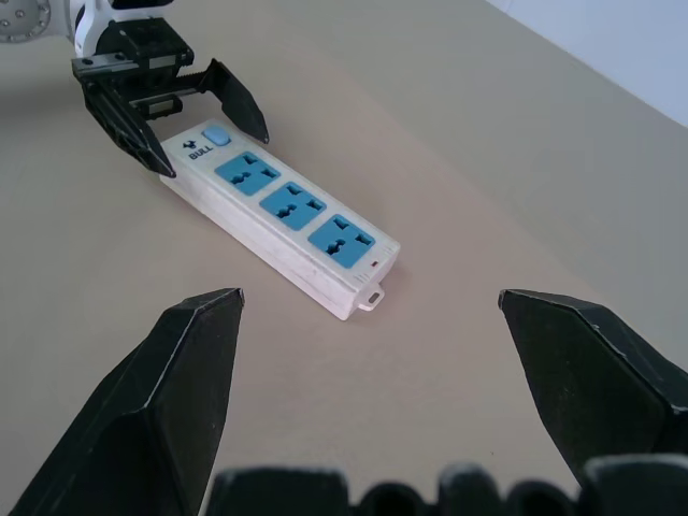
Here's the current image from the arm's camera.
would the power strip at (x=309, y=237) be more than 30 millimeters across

yes

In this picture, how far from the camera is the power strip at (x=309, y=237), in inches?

10.6 inches

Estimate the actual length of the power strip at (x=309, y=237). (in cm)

17.9 centimeters

